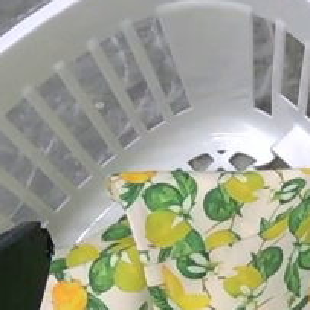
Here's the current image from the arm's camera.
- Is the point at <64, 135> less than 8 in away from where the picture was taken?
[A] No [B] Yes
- [A]
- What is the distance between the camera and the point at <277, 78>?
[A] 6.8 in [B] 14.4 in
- [B]
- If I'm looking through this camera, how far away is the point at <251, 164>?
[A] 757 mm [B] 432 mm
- [B]
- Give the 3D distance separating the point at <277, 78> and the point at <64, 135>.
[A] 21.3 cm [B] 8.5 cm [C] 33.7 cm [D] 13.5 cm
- [D]
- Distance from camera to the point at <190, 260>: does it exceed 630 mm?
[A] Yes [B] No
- [B]
